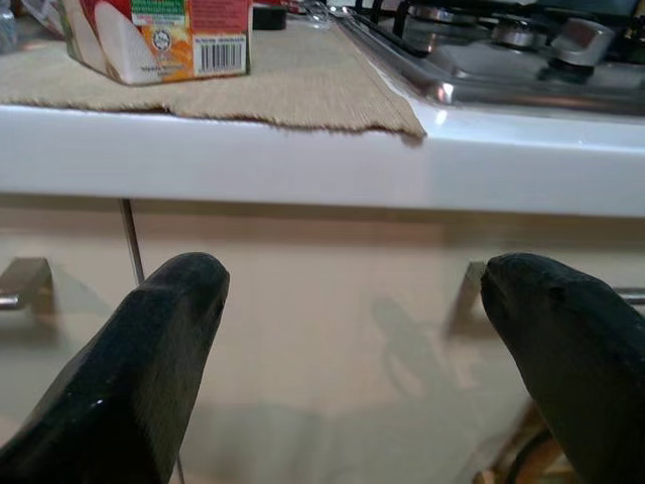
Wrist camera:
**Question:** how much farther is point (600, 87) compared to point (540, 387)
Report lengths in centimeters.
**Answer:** 14.8 centimeters.

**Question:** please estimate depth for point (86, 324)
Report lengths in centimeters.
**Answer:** 23.2 centimeters.

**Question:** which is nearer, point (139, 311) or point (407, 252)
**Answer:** Point (139, 311).

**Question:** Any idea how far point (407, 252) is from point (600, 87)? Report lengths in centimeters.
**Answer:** 14.9 centimeters.

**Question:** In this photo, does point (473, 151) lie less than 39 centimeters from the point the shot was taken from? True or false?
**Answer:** True.

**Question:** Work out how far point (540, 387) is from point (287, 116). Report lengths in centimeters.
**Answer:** 13.0 centimeters.

